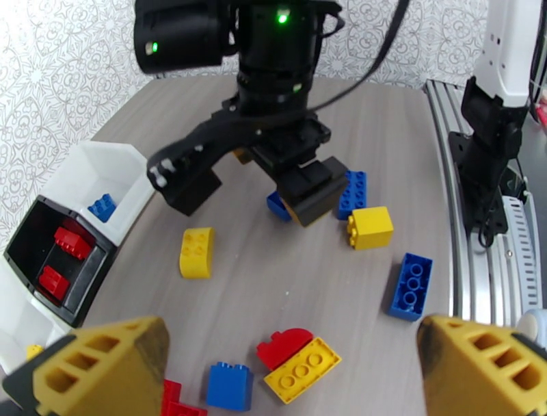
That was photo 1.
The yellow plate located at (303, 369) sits 215 mm from the camera.
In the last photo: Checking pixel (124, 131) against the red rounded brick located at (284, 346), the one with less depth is the red rounded brick located at (284, 346).
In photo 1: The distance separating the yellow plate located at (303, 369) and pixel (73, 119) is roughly 656 mm.
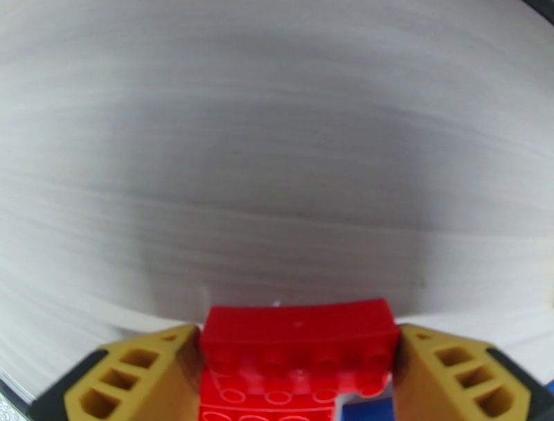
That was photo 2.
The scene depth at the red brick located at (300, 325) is 84 mm.
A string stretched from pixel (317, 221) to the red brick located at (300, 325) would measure 33 mm.
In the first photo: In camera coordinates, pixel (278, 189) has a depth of 224 mm.
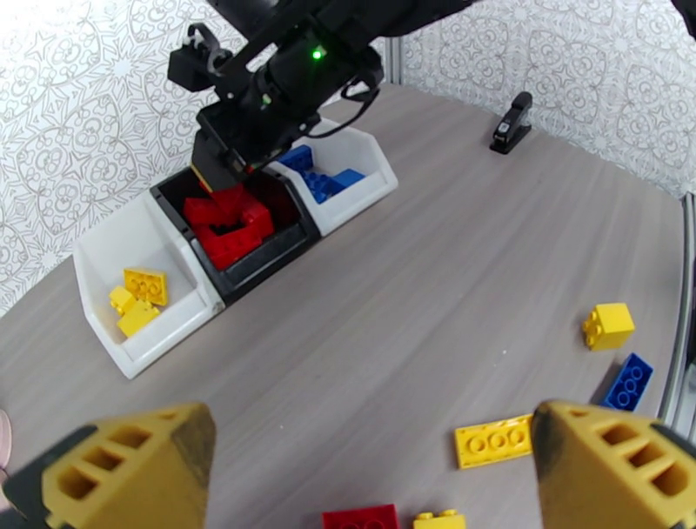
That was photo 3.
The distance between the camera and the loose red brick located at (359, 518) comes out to 186 mm.
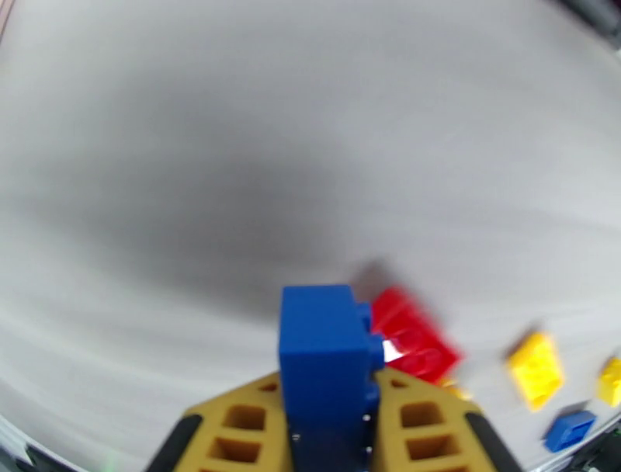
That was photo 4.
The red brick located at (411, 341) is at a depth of 131 mm.
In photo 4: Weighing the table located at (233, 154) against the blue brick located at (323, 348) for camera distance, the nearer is the blue brick.
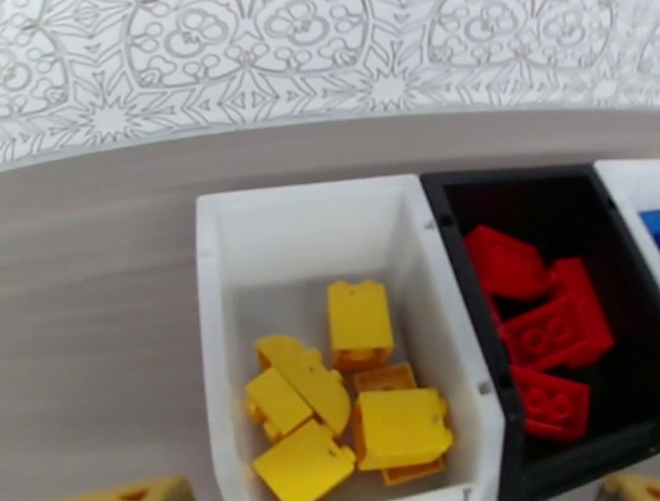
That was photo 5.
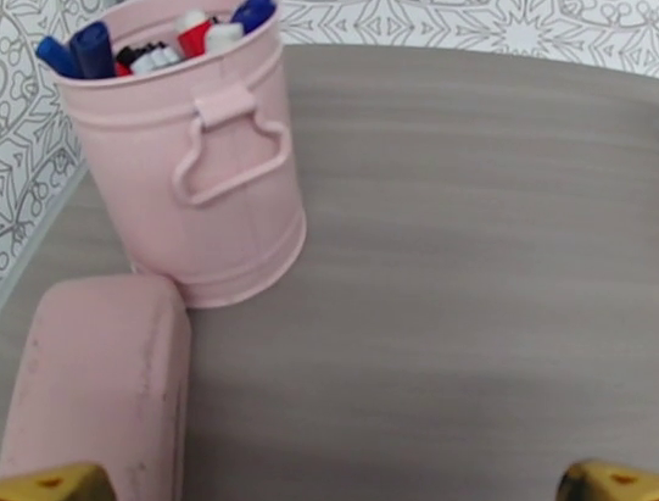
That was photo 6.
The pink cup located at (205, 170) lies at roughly 171 mm from the camera.
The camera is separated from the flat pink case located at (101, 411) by 159 mm.
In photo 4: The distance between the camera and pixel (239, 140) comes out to 132 mm.
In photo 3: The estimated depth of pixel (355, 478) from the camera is 223 mm.
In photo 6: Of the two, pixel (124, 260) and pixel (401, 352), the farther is pixel (124, 260).
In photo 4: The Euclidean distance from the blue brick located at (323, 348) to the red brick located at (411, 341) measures 86 mm.
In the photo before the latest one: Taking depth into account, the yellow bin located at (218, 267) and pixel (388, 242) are 109 mm apart.
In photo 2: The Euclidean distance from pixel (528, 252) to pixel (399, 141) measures 83 mm.
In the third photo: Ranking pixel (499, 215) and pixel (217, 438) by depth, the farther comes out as pixel (499, 215).
